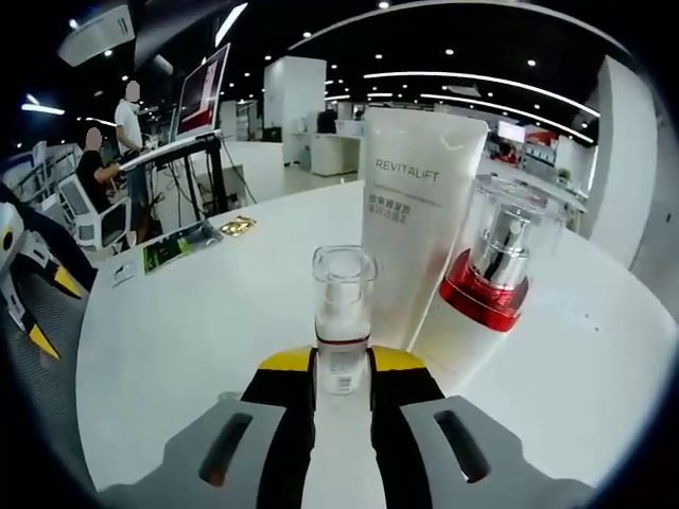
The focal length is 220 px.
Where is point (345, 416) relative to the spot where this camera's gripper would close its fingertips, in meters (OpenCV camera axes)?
(-0.008, 0.072, 0.011)

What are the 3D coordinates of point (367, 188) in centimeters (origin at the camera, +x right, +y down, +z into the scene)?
(1.3, -3.1, 10.6)

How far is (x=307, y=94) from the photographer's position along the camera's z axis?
353.0 cm

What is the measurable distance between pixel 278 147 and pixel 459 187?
2013mm

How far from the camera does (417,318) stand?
0.104 metres

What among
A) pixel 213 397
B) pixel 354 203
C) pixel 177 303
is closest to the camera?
pixel 213 397

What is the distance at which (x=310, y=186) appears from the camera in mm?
3104

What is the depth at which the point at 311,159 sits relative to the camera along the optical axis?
139.68 inches

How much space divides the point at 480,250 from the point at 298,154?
14.276 feet

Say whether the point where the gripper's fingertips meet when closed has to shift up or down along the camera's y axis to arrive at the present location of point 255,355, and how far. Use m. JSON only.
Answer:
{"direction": "down", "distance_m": 0.042}

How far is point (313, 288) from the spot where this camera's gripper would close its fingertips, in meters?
0.145

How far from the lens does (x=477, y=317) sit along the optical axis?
6.9 cm

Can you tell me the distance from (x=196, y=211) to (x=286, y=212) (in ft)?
4.202

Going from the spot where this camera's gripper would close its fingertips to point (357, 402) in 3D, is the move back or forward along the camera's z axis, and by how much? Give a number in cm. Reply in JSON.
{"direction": "forward", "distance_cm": 2.1}

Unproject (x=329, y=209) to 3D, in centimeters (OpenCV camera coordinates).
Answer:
(-2.6, -8.9, 47.6)

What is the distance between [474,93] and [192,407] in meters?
6.467

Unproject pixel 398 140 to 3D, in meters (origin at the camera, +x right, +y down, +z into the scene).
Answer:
(0.025, -0.048, 0.087)

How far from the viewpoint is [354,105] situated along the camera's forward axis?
4.667 metres

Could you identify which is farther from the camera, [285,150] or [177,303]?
[285,150]

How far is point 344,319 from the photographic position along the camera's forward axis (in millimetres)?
96

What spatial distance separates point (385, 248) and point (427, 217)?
0.084ft

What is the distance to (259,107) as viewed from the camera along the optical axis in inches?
163.09

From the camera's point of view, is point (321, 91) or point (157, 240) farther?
point (321, 91)

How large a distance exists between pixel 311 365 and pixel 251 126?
562.0 cm

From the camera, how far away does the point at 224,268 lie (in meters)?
0.288

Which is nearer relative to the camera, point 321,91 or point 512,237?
point 512,237

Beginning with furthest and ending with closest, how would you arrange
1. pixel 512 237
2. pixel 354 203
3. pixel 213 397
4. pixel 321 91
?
pixel 321 91 → pixel 354 203 → pixel 213 397 → pixel 512 237
